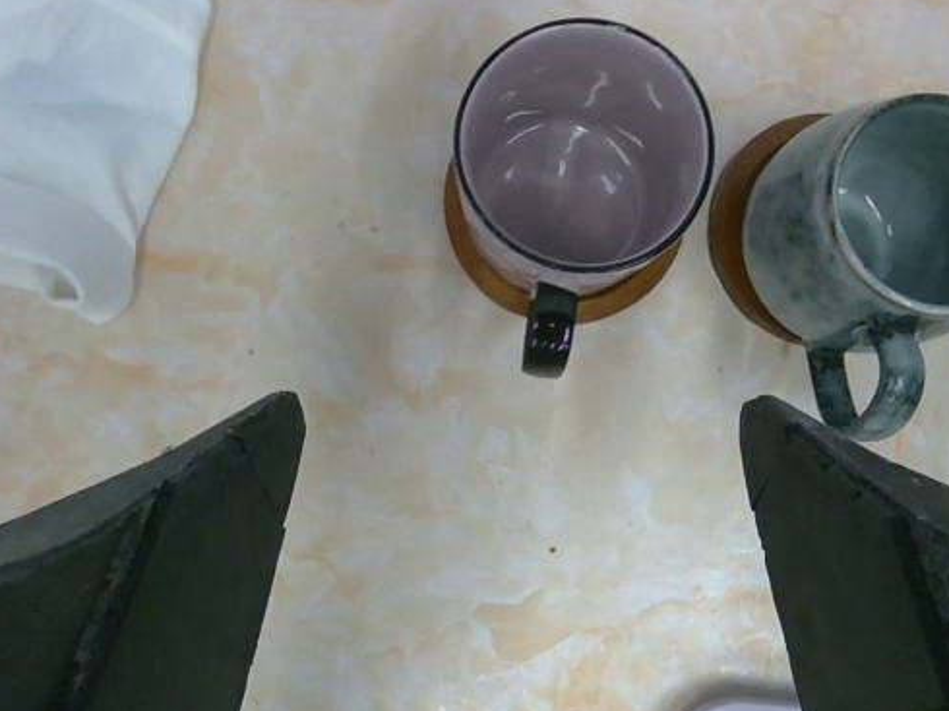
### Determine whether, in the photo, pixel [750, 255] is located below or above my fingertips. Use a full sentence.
Pixel [750, 255] appears above the fingertips in the photo.

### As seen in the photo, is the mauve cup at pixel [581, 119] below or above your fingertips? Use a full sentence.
In the photo, the mauve cup at pixel [581, 119] is above the fingertips.

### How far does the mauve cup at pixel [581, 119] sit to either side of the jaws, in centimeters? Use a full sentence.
Relative to the jaws, the side-to-side position of the mauve cup at pixel [581, 119] is 2.5cm right.

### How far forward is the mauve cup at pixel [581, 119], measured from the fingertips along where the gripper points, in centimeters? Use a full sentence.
In the gripper's forward direction, the gap from the tips to the mauve cup at pixel [581, 119] measures 19.9cm.

